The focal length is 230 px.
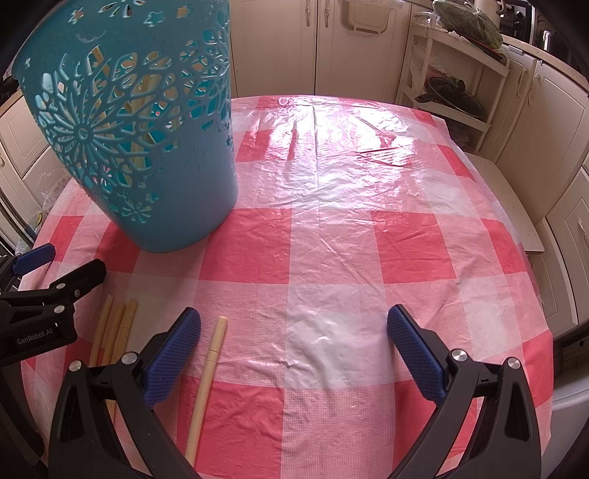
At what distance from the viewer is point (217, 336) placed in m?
0.11

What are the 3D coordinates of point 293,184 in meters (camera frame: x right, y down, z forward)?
(-0.001, -0.048, 0.169)

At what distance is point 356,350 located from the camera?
4.02 inches

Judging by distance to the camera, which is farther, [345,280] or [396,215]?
[396,215]

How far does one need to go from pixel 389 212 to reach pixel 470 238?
72mm

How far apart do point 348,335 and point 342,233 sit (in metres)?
0.06

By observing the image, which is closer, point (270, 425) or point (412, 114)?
point (270, 425)

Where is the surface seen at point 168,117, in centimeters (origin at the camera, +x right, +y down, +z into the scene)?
(-5.2, -5.3, 7.0)

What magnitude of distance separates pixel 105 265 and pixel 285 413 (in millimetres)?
161

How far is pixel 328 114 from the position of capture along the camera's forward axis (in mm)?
235

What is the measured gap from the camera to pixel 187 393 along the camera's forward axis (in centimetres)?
8.9

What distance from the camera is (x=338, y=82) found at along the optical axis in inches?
30.93

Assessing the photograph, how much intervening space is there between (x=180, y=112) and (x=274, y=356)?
120mm

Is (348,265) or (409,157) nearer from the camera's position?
(348,265)

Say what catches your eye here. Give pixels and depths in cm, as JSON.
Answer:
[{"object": "pan lid", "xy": [457, 96], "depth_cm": 56.2}]

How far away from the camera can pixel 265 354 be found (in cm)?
10.3

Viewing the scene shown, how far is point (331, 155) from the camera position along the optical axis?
18.9cm

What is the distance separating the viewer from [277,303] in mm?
118
